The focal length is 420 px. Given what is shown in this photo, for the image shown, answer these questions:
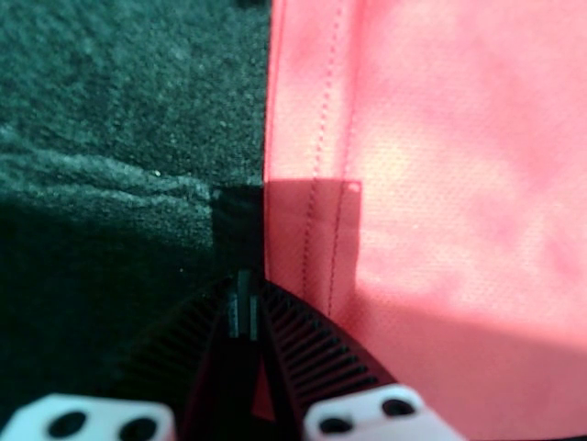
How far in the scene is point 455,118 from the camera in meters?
0.121

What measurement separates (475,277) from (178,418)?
9.6 cm

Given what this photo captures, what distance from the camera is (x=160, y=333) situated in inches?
3.80

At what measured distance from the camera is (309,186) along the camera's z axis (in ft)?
0.393

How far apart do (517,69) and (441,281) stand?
0.214 ft

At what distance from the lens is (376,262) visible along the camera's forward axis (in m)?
0.127

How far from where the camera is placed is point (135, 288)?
12.9 centimetres

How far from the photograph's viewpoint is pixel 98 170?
0.120 m

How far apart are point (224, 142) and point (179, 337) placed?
5.5 cm

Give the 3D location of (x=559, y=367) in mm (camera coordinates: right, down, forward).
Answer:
(88, 49, 133)

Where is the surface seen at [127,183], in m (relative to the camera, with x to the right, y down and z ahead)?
(-0.045, -0.009, 0.120)

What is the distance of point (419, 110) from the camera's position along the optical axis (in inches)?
4.70

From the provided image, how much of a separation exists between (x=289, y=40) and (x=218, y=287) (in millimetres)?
70

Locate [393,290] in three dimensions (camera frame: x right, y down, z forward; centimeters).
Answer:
(3.4, 2.3, 12.9)

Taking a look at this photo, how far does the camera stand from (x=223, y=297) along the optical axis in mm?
113

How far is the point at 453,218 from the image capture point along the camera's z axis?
125 millimetres

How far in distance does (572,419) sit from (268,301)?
11.1cm

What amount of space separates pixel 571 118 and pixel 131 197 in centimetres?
13.0
